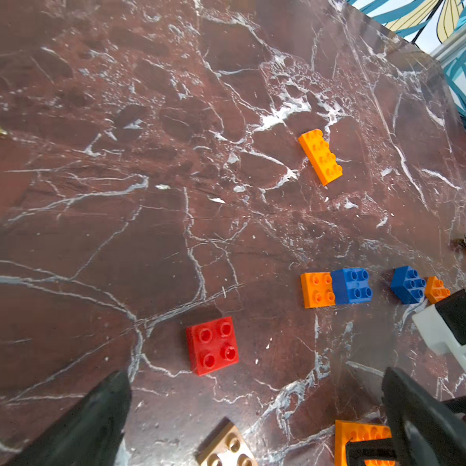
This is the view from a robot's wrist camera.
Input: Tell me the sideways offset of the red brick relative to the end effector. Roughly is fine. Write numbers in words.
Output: left thirty-one millimetres
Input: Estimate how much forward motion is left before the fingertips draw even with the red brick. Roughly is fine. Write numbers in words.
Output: seventy-one millimetres
